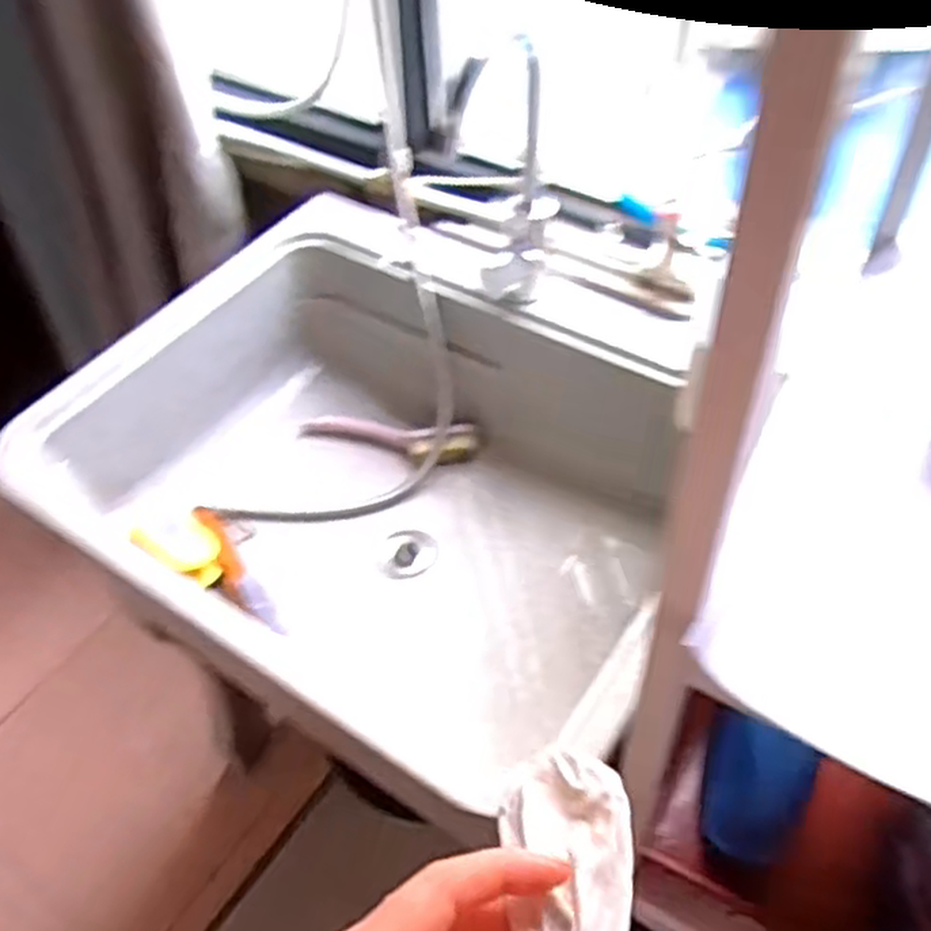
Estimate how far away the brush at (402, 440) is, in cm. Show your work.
Opposite edges: (299, 434), (483, 440)
Real span across the view ≈ 22.8 cm
Span in the image = √((483 - 299)² + (440 - 434)²) = 184 px
Focal length ≈ 880 px
Depth = focal length · real span / span in the image = 880 · 22.8 / 184 = 109.0 cm
